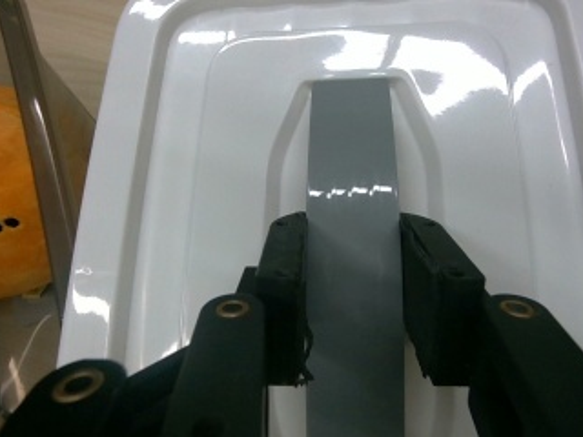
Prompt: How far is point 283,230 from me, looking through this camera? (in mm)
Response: roughly 97 mm

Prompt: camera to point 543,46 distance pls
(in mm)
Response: roughly 158 mm

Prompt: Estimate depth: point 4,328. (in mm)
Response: roughly 277 mm

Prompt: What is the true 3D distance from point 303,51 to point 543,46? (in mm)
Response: roughly 102 mm

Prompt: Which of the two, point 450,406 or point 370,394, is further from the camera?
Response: point 450,406

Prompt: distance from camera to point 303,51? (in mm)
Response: roughly 177 mm

